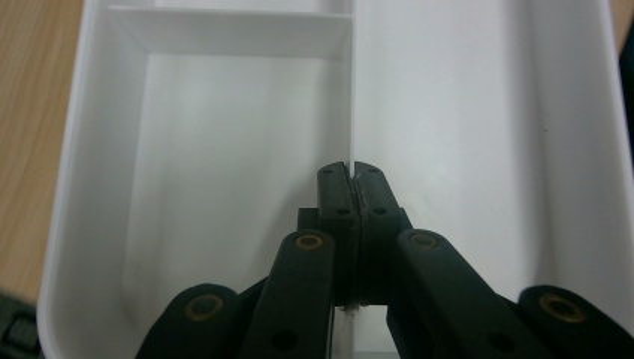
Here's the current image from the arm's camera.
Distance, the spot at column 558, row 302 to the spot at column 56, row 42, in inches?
16.3 inches
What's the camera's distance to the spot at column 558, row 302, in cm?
5.7 centimetres
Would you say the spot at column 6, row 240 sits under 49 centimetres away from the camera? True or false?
True
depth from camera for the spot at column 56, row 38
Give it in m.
0.307 metres
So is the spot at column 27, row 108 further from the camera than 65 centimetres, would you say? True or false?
False
